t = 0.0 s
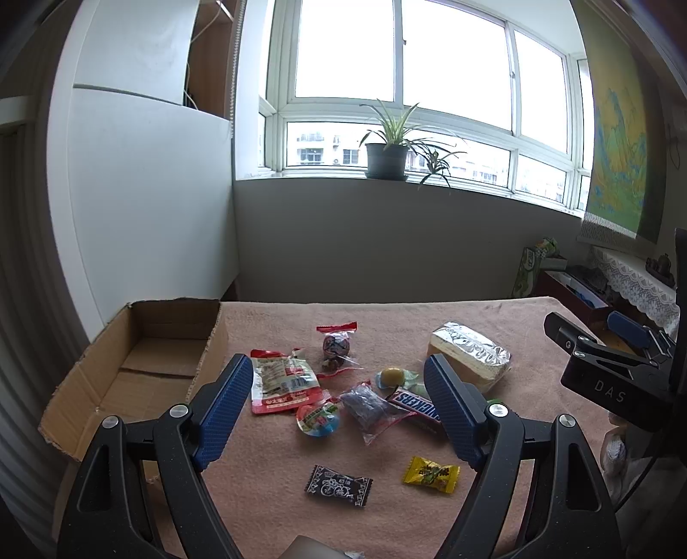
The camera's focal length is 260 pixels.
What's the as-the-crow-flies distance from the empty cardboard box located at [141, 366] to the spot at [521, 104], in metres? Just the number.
2.324
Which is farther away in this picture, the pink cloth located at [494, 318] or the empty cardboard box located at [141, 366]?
pink cloth
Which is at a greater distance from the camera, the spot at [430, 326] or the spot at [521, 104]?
spot at [521, 104]
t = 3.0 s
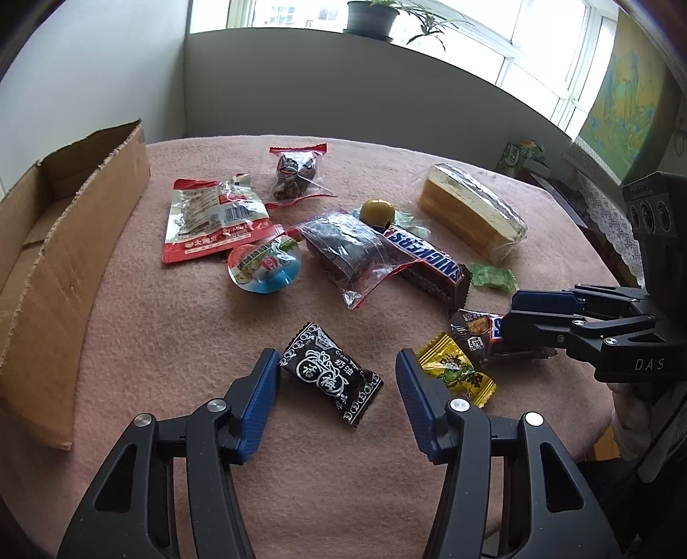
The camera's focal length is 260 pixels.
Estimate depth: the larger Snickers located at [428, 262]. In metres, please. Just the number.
0.160
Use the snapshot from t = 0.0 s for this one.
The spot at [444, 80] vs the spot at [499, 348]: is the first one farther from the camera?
Yep
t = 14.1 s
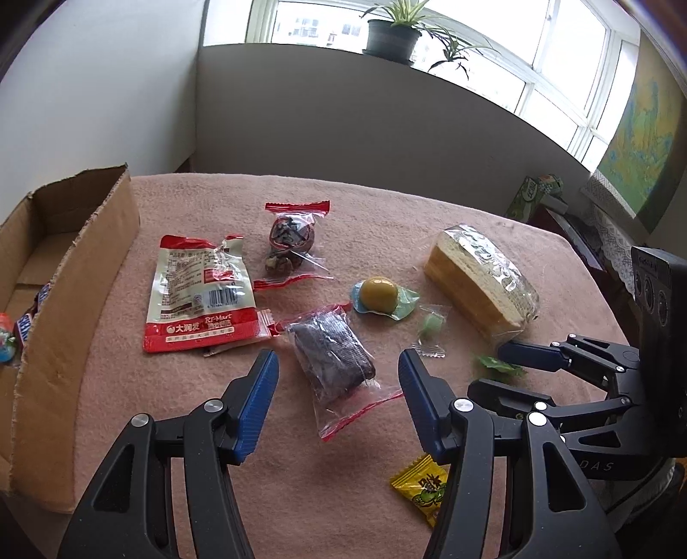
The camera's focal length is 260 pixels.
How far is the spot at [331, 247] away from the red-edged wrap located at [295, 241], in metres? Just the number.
0.049
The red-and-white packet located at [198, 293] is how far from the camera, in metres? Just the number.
0.157
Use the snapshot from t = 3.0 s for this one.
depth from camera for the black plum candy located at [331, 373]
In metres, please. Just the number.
0.113
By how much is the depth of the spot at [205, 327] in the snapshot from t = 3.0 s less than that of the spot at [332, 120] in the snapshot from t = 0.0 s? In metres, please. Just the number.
1.206
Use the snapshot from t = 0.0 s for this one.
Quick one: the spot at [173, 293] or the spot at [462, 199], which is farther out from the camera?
spot at [462, 199]
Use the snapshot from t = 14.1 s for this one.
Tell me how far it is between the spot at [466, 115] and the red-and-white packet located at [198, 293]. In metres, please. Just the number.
0.823
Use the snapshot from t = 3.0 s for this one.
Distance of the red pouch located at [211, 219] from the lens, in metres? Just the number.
0.168
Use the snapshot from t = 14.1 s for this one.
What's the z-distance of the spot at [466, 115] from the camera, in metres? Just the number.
0.599
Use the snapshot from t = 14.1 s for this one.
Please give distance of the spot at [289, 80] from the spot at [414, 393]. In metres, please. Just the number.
0.722
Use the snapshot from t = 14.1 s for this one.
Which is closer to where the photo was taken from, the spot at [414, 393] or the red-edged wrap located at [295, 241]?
spot at [414, 393]
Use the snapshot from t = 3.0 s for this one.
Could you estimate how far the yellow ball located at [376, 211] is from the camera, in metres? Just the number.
0.199
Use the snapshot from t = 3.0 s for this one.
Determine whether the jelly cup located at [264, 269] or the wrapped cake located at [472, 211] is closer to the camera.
jelly cup
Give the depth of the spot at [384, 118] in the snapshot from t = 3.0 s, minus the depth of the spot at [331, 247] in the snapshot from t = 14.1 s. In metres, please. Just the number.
0.454
